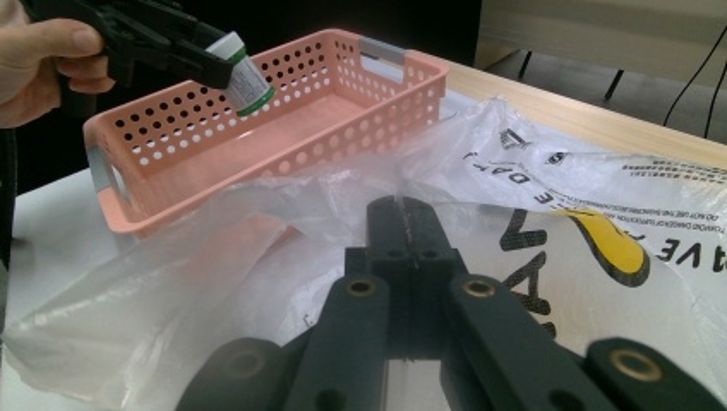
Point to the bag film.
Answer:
(283, 257)

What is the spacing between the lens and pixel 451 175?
32.0cm

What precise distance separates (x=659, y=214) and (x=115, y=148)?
18.30 inches

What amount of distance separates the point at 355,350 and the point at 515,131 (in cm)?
33.2

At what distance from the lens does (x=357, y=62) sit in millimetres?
440

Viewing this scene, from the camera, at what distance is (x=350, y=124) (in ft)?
0.956

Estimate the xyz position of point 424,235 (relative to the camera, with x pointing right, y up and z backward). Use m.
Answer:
(0.015, -0.007, -0.089)

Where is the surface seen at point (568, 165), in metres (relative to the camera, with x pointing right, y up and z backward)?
(0.163, 0.032, -0.295)

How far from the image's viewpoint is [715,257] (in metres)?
0.198

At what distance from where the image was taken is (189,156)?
0.428 metres

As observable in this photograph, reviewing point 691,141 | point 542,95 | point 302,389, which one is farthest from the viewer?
point 542,95

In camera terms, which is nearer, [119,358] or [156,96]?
[119,358]

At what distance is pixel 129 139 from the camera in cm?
39.3

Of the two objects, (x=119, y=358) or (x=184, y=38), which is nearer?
(x=119, y=358)

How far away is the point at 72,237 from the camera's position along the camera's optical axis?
36.9cm

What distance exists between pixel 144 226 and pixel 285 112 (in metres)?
0.286

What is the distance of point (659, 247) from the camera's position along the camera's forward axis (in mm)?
219

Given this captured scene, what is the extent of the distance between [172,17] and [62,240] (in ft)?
0.809
